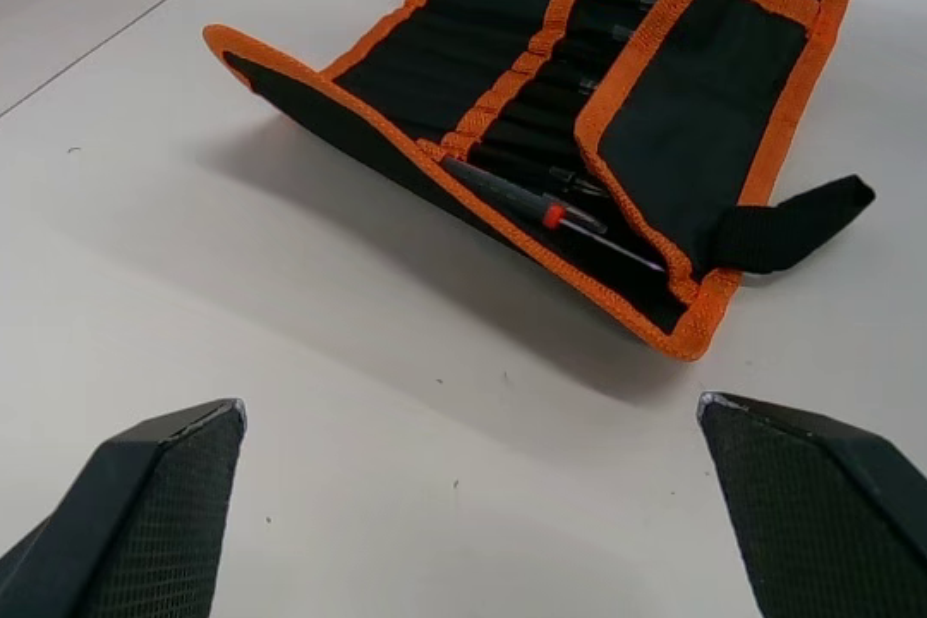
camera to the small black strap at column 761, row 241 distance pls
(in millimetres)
201 mm
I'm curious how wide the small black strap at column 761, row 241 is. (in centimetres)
1.8 cm
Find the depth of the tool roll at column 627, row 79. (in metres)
0.231 m
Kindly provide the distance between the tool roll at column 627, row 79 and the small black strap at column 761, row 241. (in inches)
2.9 in
